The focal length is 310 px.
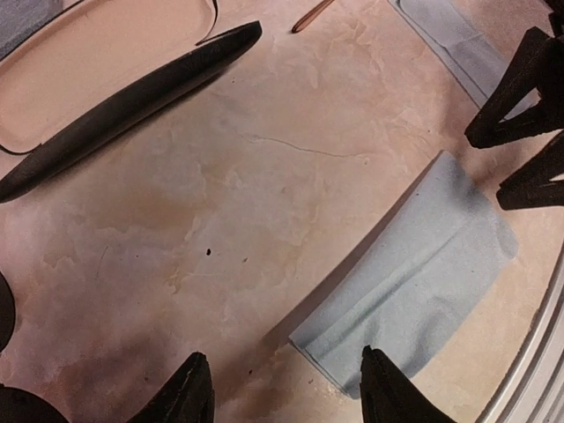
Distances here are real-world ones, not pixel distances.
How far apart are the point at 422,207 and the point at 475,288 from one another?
0.056m

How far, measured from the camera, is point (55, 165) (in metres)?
0.105

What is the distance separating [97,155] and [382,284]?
6.53 inches

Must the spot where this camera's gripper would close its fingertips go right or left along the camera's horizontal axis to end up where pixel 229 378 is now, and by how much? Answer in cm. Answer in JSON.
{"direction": "left", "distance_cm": 2.5}

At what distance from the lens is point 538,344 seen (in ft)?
0.459

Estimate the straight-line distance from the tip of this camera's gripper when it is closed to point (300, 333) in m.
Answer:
0.041

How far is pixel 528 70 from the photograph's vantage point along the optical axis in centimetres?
10.7

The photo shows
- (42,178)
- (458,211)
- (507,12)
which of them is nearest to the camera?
(42,178)

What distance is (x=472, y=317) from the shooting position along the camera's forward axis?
0.143 meters

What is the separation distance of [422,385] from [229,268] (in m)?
0.115

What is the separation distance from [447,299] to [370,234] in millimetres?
56

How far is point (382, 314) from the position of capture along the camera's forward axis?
14.0 centimetres

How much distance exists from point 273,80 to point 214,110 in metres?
0.040

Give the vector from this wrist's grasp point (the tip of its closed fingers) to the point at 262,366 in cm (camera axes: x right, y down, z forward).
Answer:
(-1.1, 1.9, 3.5)

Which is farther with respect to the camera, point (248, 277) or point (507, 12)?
point (507, 12)

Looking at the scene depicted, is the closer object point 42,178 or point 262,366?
point 42,178

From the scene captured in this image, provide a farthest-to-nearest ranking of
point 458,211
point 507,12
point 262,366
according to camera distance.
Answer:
point 507,12 > point 458,211 > point 262,366

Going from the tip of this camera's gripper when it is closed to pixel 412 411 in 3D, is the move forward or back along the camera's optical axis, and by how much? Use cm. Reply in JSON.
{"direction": "back", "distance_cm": 3.7}

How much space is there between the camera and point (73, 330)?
0.124m

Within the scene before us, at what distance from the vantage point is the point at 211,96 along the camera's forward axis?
0.166 m

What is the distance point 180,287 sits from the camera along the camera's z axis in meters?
0.136

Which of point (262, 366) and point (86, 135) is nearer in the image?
point (86, 135)

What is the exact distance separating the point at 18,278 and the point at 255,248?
13.7 centimetres

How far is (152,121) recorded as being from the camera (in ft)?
0.520

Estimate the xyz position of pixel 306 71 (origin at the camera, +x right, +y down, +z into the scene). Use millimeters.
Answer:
(14, -85, 176)

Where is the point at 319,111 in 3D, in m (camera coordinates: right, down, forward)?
(0.021, -0.056, 0.168)

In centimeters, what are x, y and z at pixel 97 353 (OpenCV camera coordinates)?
(-9.0, 6.9, 12.2)
